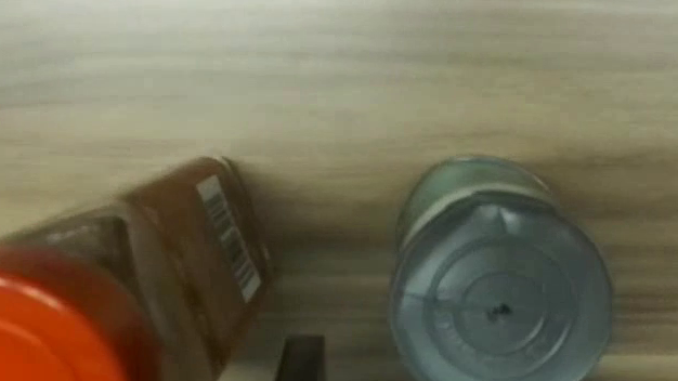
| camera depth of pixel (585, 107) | 20.8 centimeters |
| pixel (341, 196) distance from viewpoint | 21.9 centimeters |
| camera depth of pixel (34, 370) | 11.9 centimeters |
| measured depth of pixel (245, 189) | 22.2 centimeters |
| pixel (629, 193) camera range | 21.1 centimeters |
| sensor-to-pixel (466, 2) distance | 20.7 centimeters |
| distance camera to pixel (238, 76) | 21.7 centimeters |
